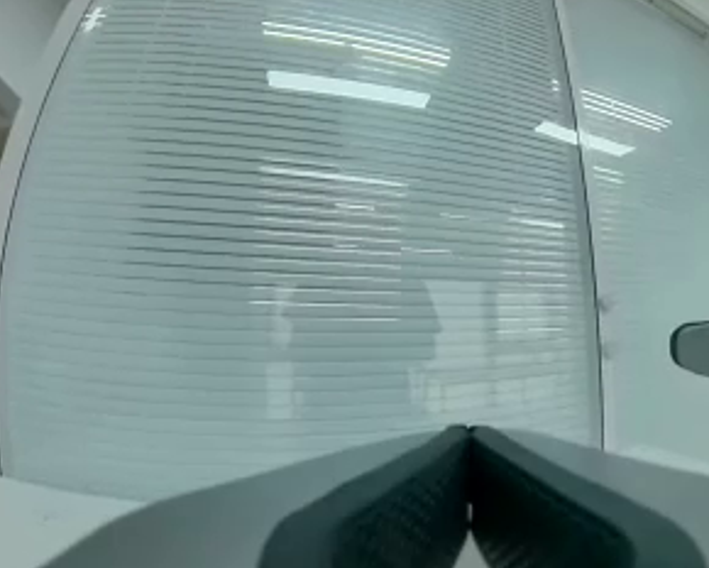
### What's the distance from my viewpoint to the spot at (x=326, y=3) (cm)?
Roughly 64.4 cm.

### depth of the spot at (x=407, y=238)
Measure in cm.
Roughly 61.4 cm.

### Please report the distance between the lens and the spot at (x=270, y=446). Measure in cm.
Roughly 56.0 cm.

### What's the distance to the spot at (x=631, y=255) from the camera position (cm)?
Roughly 65.7 cm.

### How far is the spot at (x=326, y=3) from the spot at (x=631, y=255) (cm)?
Roughly 85.7 cm.

